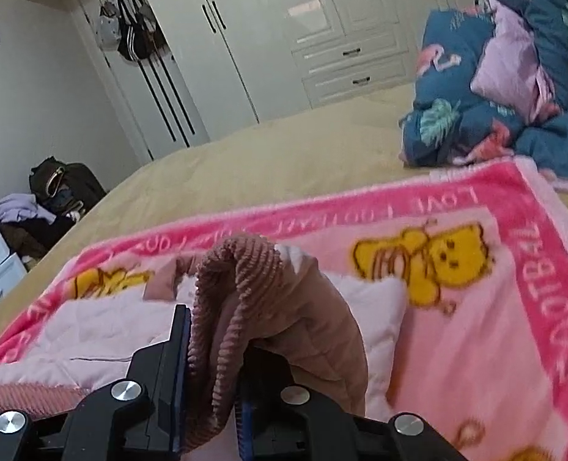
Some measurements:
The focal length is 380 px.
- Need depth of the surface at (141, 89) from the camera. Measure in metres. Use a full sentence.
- The distance from the camera to the surface at (141, 89) is 3.1 metres.
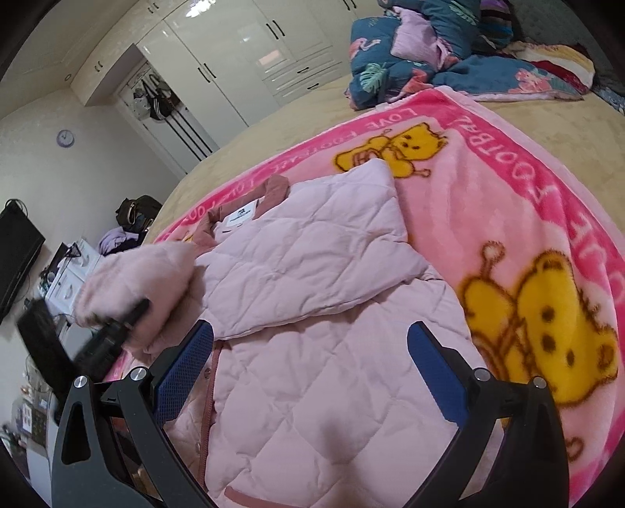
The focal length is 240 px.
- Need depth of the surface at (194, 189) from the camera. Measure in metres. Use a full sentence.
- The distance from the camera to the surface at (194, 189) is 1.0 metres.
